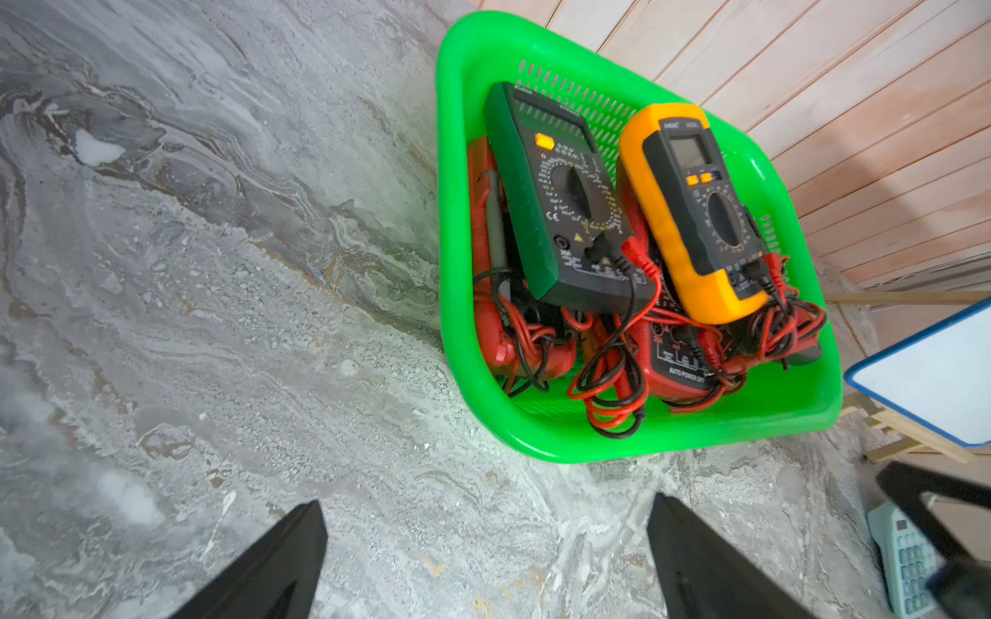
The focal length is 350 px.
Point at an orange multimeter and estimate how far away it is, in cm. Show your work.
Location: (703, 228)
Edges: (648, 106), (743, 317)
Span in pixels = sqrt((743 - 648)**2 + (317 - 106)**2) = 231 px
Real span ~ 13.7 cm
Distance = focal length * real span / span in pixels = 350 * 13.7 / 231 = 20.8 cm
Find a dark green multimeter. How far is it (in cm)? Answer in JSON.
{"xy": [562, 198], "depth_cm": 20.3}
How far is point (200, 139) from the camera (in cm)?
21.8
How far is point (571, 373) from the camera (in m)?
0.258
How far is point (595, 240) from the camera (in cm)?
18.0
